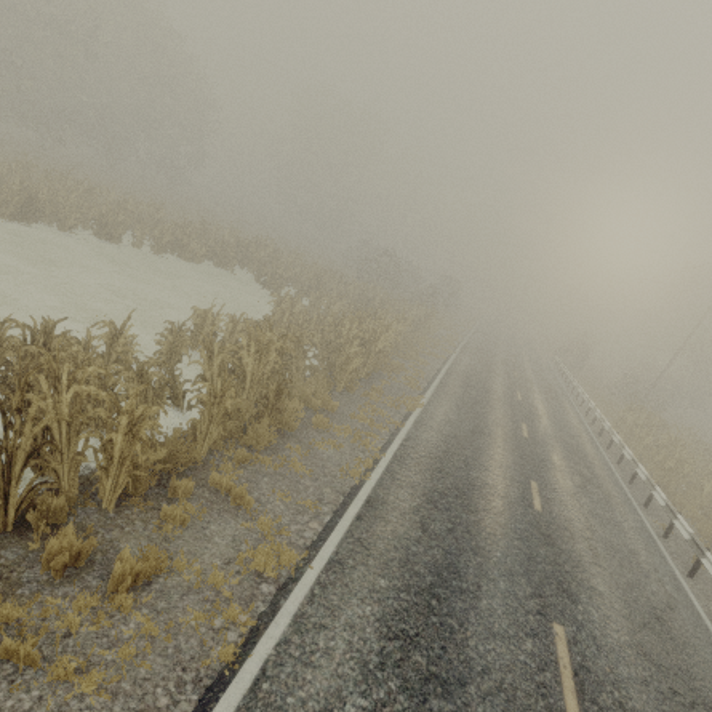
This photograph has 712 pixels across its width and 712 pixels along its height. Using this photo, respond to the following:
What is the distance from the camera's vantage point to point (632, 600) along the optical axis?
29.8ft

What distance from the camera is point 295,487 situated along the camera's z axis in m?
9.10

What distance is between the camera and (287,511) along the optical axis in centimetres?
832

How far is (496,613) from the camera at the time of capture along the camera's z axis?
23.8 ft

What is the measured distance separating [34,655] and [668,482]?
19.8 metres

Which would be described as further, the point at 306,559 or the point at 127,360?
the point at 127,360

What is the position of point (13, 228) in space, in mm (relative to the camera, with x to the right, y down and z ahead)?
(-12762, -4774, 20589)

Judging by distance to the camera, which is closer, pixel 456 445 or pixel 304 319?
pixel 456 445

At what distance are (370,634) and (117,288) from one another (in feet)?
53.9

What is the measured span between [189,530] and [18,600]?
2.11m

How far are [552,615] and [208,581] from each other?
206 inches

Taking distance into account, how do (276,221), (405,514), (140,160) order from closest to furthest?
(405,514)
(140,160)
(276,221)

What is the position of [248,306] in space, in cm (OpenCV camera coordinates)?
(-480, -223, 2405)

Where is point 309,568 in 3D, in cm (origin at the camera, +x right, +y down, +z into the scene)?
(-60, 290, 696)

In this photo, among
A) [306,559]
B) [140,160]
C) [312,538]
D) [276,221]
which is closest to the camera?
[306,559]

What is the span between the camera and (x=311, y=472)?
32.2ft

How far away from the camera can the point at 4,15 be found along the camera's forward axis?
30.2 meters

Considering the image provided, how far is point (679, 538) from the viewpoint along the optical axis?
46.2 ft

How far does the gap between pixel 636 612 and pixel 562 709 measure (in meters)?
3.84

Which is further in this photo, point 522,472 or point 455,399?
point 455,399
